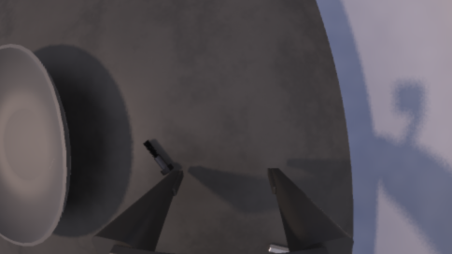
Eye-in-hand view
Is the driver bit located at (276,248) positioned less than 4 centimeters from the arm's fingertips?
No

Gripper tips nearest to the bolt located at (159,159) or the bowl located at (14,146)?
bolt

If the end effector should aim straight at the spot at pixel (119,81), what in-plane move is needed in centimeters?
8.8 to the left and 6.3 up

